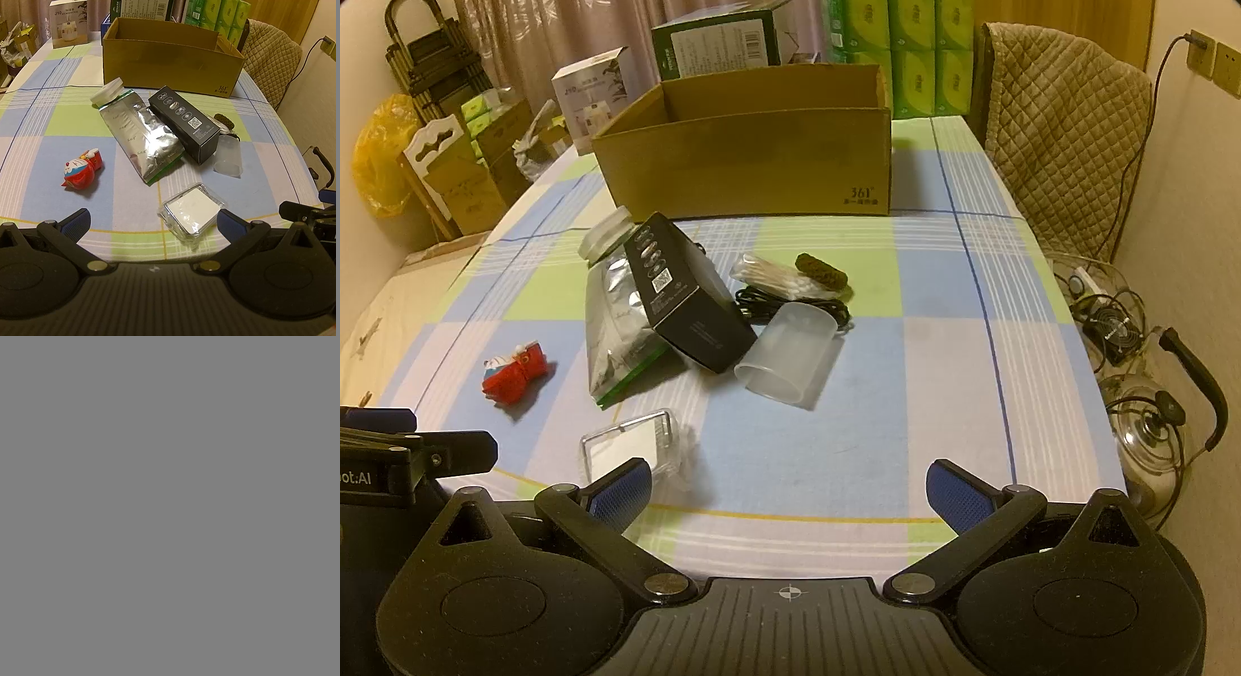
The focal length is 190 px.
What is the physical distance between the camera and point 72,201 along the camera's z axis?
0.257 meters

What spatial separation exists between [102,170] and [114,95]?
0.160 metres

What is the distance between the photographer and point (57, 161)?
288 millimetres

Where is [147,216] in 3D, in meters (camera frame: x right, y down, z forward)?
(-0.029, 0.070, 0.270)

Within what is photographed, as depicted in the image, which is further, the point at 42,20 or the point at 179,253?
the point at 42,20

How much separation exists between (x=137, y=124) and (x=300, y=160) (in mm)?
411

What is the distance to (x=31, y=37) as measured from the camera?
0.724 m

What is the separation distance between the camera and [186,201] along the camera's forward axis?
26.3 cm

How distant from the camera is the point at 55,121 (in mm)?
336

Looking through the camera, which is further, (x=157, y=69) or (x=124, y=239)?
(x=157, y=69)

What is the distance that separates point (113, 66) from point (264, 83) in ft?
2.808

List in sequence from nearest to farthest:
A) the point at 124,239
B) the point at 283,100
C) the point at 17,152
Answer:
1. the point at 124,239
2. the point at 17,152
3. the point at 283,100

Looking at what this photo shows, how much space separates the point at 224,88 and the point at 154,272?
0.494 metres

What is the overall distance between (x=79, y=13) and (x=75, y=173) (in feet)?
1.924

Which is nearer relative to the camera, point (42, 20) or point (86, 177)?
point (86, 177)

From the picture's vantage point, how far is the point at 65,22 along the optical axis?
0.444 meters

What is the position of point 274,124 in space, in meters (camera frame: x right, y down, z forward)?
(0.296, -0.117, 0.469)

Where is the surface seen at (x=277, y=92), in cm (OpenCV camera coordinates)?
(64.1, -43.2, 92.8)

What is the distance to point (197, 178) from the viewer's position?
0.324 m

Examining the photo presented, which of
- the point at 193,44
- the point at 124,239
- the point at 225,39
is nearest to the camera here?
the point at 124,239

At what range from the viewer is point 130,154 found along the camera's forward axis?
0.307m

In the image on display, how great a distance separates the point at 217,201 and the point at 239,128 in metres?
0.238

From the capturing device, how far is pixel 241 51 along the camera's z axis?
73.5cm
